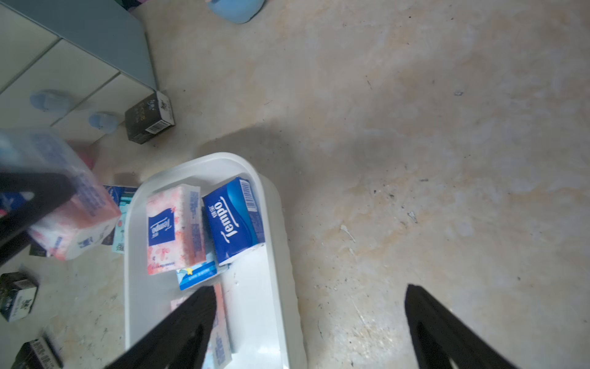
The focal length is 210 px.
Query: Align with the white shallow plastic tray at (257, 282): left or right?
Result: left
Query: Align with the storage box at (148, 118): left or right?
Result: left
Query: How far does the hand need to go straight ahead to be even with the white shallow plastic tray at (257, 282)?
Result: 0.098 m
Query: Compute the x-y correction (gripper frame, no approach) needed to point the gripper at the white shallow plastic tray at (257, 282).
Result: 0.052 m to the left, 0.112 m down
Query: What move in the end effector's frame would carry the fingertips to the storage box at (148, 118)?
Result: 0.217 m to the left, 0.032 m up, 0.230 m forward
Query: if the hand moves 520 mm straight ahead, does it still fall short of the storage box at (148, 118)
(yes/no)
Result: no
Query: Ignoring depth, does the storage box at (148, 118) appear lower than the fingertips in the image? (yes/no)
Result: no
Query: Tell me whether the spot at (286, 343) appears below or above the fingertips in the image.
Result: below
